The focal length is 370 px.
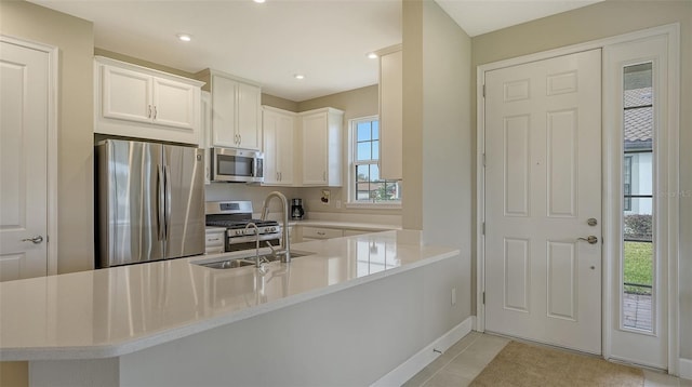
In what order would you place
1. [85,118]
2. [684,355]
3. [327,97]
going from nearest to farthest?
[684,355], [85,118], [327,97]

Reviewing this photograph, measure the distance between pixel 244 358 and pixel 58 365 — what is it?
613mm

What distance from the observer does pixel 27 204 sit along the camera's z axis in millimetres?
2654

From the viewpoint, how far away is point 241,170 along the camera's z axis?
432 cm

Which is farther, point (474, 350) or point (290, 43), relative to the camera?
point (290, 43)

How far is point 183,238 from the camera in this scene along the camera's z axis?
3.44m

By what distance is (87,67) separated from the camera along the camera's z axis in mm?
2973

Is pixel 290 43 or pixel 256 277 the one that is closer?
pixel 256 277

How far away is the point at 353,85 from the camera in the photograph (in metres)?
4.74

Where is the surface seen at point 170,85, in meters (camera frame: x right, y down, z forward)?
(-1.69, -1.03, 3.54)

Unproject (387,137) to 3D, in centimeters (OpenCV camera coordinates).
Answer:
(34, -46, 305)

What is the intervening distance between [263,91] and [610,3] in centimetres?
379

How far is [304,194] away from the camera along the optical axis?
5512 mm

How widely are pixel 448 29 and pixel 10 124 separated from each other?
3293mm

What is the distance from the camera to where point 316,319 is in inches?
72.0

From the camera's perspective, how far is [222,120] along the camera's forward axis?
4148 millimetres

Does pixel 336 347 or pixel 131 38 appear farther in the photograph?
pixel 131 38

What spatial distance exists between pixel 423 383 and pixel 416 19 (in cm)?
248

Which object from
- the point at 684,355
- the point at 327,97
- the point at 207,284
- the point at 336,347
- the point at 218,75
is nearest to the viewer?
the point at 207,284

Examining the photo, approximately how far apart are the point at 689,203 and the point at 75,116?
14.7 ft

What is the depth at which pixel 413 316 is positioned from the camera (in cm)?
254

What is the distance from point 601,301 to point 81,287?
10.6 feet

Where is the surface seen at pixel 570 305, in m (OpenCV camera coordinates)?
(1.75, 0.88, 2.88)
